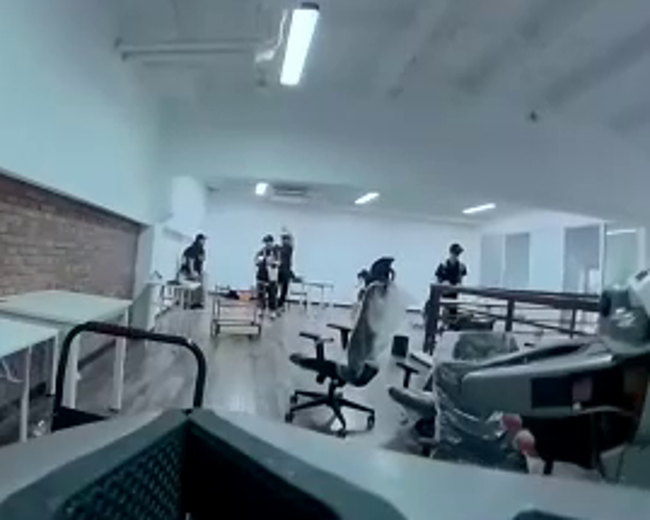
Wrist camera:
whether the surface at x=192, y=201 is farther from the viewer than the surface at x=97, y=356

Yes

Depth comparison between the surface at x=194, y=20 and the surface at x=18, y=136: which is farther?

The surface at x=194, y=20

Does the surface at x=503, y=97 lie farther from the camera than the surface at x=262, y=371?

Yes

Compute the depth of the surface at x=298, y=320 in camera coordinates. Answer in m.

Roughly 5.30m

